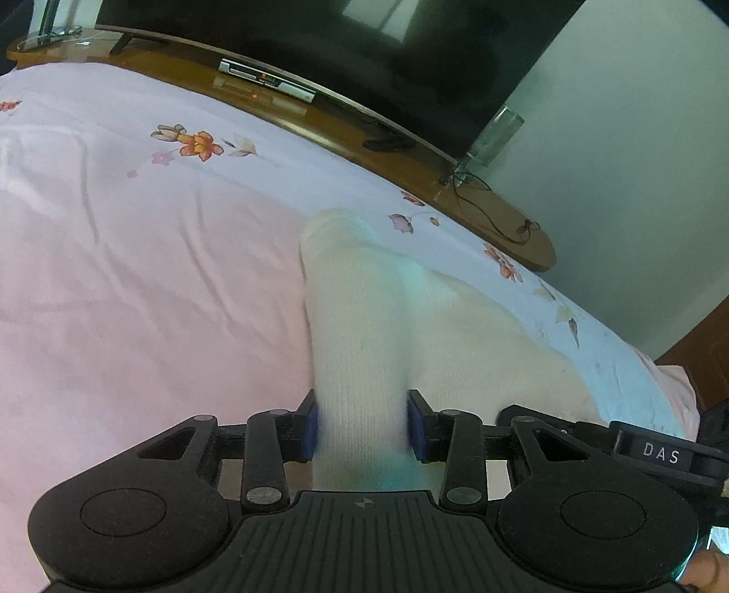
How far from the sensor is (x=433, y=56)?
50.3 centimetres

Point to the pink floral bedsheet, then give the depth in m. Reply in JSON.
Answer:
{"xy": [136, 297], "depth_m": 0.120}

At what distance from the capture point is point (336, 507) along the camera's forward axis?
6.1 centimetres

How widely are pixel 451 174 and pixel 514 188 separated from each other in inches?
10.70

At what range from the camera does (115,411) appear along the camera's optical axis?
0.092m

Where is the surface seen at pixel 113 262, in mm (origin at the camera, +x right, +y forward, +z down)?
(-114, 121, -25)

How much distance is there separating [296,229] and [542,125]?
94.6 cm

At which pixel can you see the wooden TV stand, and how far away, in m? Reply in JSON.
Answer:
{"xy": [403, 169], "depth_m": 0.689}

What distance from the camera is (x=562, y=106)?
732 millimetres

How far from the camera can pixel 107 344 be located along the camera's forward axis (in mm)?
102

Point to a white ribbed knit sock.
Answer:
(359,346)

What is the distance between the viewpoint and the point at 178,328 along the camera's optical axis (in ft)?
0.415

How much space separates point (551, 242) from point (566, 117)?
0.455 meters

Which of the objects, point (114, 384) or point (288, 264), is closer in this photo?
point (114, 384)

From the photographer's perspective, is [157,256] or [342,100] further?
[342,100]

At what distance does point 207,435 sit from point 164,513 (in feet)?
0.104

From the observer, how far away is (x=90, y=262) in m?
0.113

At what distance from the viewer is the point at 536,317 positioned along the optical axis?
375 mm

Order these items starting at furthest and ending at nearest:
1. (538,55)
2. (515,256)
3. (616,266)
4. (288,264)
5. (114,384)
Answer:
(616,266), (515,256), (538,55), (288,264), (114,384)

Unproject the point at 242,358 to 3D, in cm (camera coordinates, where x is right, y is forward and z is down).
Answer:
(-5.3, 13.7, 1.7)
